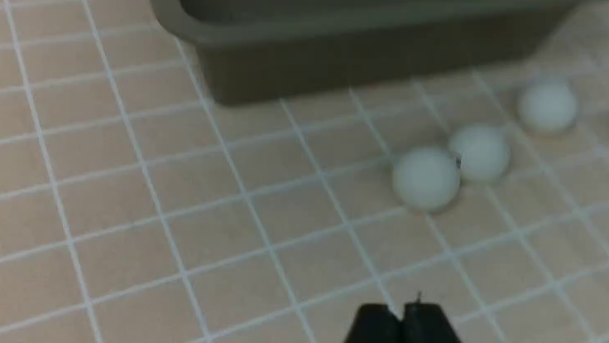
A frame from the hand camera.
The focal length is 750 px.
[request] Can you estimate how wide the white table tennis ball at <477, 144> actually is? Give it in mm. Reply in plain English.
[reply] Edge to edge, the white table tennis ball at <477, 144> spans 34 mm.
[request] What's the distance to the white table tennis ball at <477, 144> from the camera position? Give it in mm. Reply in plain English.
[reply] Along the camera's viewing axis, the white table tennis ball at <477, 144> is 473 mm out.
